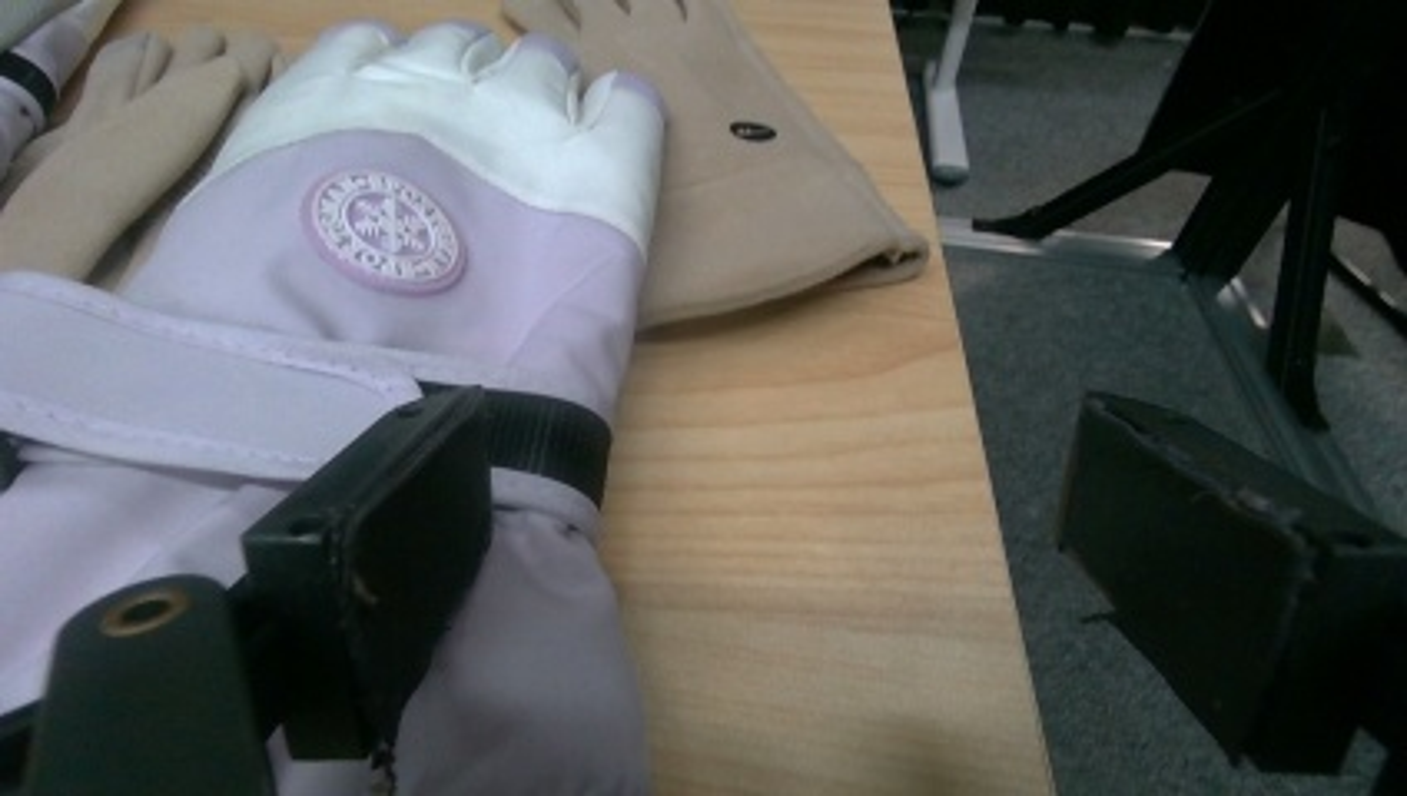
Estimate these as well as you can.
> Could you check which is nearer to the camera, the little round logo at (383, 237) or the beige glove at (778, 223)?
The little round logo is closest.
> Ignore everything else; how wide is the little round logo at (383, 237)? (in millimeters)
Just about 26 mm.
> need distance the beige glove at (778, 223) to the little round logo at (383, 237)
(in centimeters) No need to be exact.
It's about 10 cm.
